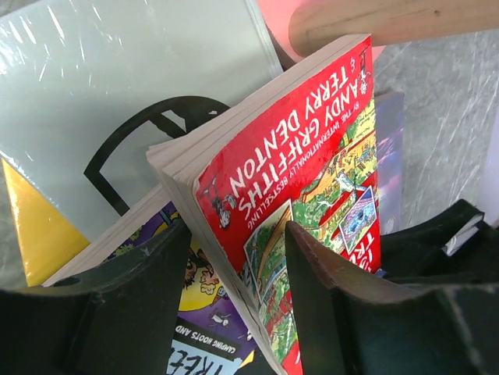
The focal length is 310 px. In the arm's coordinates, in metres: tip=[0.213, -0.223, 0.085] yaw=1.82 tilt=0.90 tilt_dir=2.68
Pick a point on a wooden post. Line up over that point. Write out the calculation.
Wooden post: at (394, 21)
Going straight down, the gripper lands at: (236, 225)
Error right in the picture ≈ 0.082 m
Error up in the picture ≈ 0.100 m
Picture right, in the arm's axes = (cos(yaw), sin(yaw)) = (cos(1.82), sin(1.82)) = (-0.247, 0.969)
Picture up, in the arm's axes = (-sin(yaw), cos(yaw)) = (-0.969, -0.247)
Move = error right * picture right + error up * picture up = 0.082 * (-0.247, 0.969) + 0.100 * (-0.969, -0.247) = (-0.117, 0.055) m
New position = tip + move = (0.213, -0.223) + (-0.117, 0.055) = (0.096, -0.168) m
Distance to move = sqrt((-0.117)^2 + 0.055^2) = 0.129 m
Already lined up (within 0.02 m)? 0.129 >= 0.02, so no
